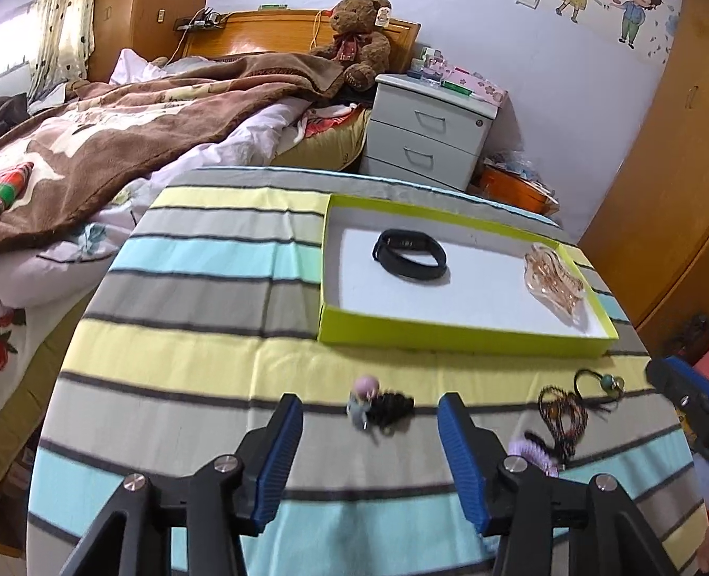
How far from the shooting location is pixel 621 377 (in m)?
0.22

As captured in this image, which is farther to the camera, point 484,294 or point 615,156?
point 615,156

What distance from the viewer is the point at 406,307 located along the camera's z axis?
0.25 m

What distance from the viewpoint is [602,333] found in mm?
253

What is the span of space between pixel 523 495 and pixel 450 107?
1.06m

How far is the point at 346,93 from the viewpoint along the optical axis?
102.8 centimetres

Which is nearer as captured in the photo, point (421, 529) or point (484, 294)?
point (421, 529)

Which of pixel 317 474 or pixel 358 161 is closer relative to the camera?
pixel 317 474

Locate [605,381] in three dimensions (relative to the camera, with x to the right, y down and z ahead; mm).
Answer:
(230, 80, 223)

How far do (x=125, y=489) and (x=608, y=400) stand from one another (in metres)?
0.34

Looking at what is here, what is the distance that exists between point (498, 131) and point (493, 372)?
137.6 cm

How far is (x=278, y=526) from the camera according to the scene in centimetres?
12.5

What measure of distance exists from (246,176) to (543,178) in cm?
137.8

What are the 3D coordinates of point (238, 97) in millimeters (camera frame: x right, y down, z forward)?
(-330, -545, 763)

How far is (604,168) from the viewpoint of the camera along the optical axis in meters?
1.07

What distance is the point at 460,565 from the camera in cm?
11.9

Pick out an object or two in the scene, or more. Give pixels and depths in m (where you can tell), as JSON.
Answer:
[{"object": "pink charm", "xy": [365, 386], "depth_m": 0.182}, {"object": "black band", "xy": [411, 261]}, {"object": "striped bench", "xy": [173, 344], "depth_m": 0.190}, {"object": "green tray", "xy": [458, 330], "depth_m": 0.204}]

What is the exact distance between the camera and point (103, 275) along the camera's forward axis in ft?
1.19
